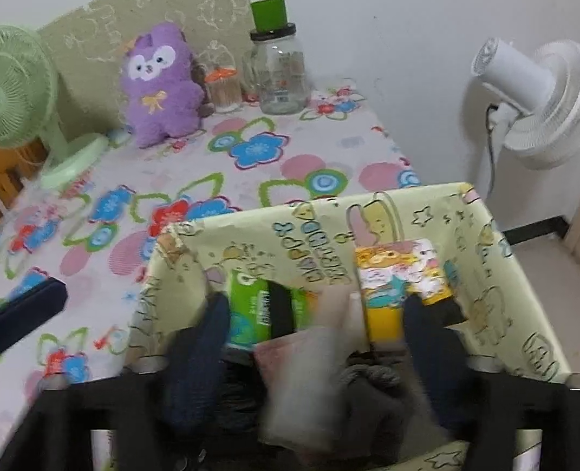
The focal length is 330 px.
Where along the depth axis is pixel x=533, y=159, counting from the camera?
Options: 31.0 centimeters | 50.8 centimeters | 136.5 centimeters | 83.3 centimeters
50.8 centimeters
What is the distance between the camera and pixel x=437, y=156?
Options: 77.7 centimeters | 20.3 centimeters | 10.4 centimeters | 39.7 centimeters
77.7 centimeters
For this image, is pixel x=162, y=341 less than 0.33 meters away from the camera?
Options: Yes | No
Yes
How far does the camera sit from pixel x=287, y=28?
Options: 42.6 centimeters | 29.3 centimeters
42.6 centimeters
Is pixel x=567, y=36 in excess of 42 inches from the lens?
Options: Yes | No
No
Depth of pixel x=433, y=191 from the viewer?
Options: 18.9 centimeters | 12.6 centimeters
18.9 centimeters
